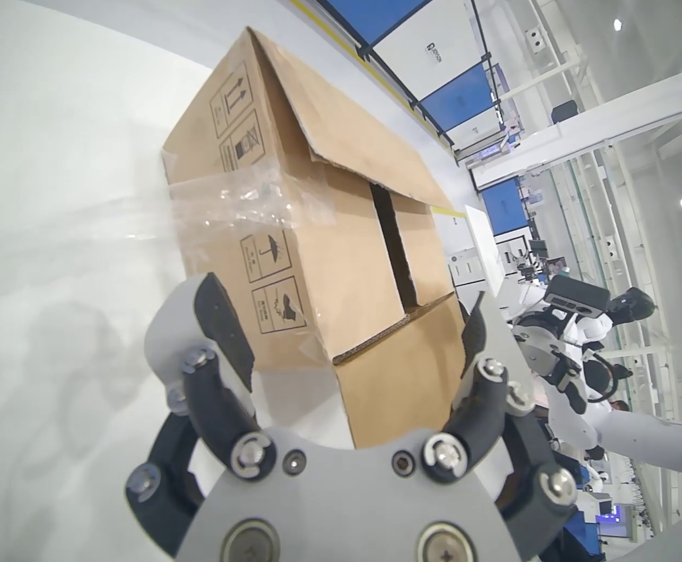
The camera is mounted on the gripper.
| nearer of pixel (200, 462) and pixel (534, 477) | pixel (534, 477) |
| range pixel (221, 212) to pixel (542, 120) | 748.0 cm |
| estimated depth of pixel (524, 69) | 466.0 cm |
